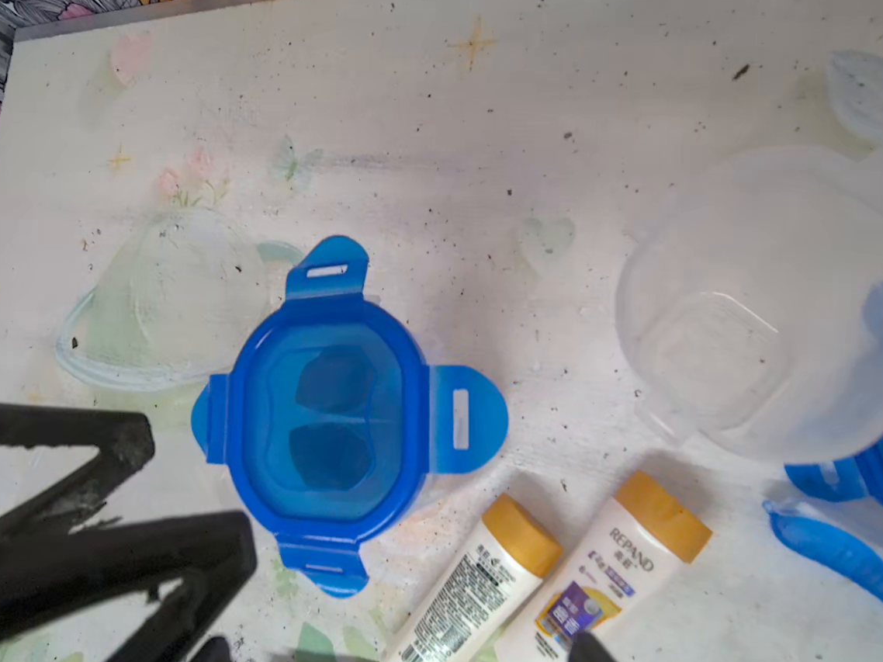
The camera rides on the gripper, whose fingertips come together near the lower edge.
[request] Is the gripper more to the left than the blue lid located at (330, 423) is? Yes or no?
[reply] no
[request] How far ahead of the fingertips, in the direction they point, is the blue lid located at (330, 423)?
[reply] That'd be 10.2 centimeters.
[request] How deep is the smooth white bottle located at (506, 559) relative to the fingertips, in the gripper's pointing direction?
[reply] 14.3 centimeters forward.
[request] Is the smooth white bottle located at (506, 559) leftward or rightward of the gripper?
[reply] That's right.
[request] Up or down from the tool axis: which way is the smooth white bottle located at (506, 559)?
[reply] Move down.
